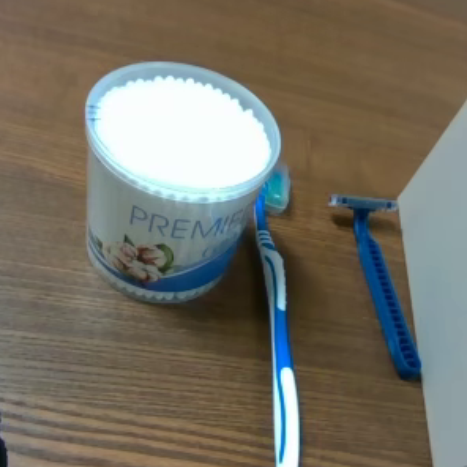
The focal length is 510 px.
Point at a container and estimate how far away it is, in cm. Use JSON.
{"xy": [163, 224], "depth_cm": 20.1}
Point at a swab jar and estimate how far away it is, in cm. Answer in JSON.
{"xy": [180, 128], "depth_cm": 21.0}
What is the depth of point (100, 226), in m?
0.22
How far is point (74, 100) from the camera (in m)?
0.32
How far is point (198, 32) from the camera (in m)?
0.41
